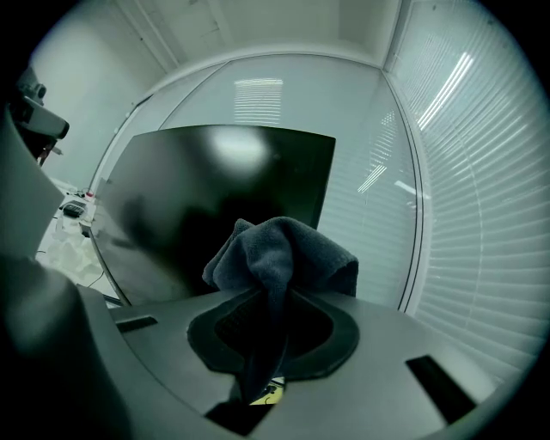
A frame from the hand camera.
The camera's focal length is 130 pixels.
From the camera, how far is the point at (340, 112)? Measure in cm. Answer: 39 centimetres
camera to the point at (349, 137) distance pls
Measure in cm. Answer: 36 centimetres
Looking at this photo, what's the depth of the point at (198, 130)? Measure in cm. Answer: 19 centimetres
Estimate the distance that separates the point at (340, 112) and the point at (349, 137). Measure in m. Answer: 0.14 metres
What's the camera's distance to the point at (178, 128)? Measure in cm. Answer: 21 centimetres
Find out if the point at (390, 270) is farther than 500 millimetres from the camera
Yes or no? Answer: no
